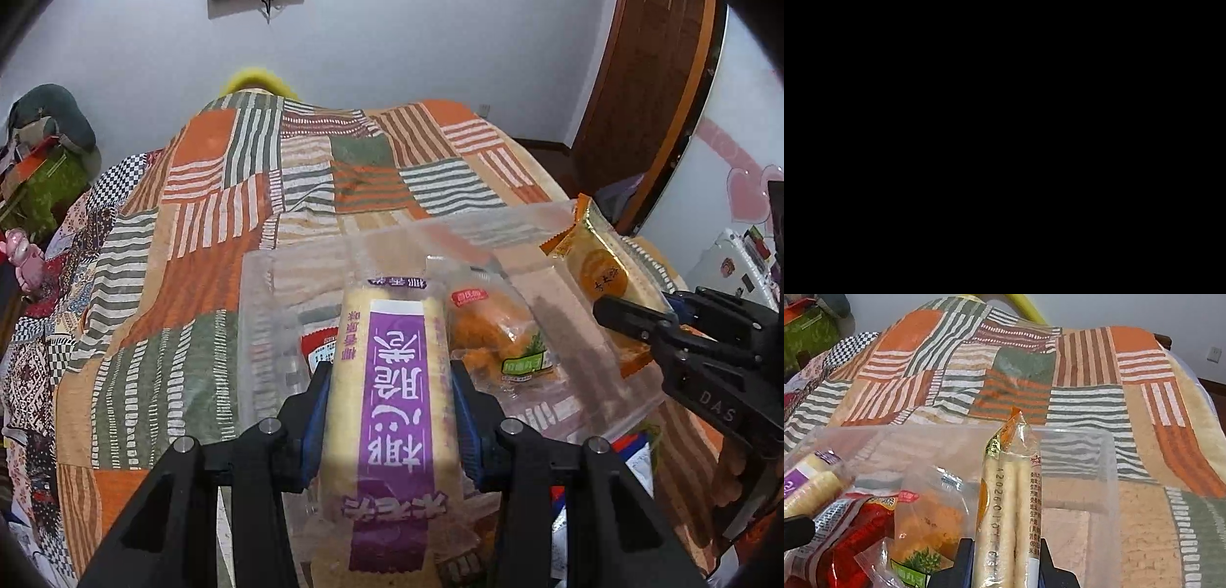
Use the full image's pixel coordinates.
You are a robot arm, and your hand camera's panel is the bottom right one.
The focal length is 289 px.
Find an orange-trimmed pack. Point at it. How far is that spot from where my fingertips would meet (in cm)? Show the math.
Where the fingertips would meet: pixel (1001, 558), depth ≈ 12.9 cm
Orange-trimmed pack: pixel (1007, 523), depth ≈ 10.1 cm
Forward = object depth − fingertip depth = 10.1 − 12.9 = -2.8 cm
Right of the fingertips ≈ 0.2 cm
Down from the fingertips ≈ -2.1 cm
Total distance = √(forward² + right² + down²) = √((-2.8)² + 0.2² + (-2.1)²) = 3.5 cm
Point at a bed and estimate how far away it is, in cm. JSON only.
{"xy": [1216, 543], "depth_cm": 15.9}
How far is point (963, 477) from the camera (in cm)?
20.5
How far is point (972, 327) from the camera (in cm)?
62.4
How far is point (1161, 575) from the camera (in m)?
0.16
